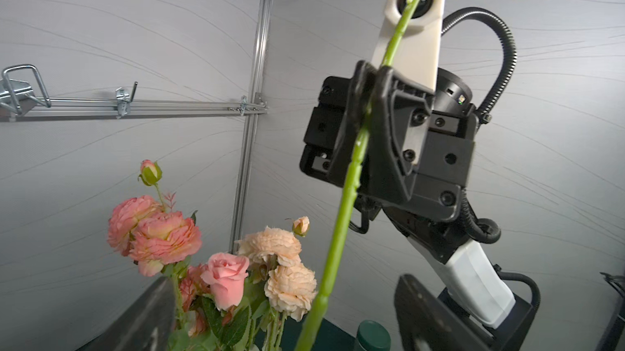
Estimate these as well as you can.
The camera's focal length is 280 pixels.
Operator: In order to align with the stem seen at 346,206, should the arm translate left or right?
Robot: right
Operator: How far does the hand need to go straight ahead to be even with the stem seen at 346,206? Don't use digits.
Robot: four centimetres
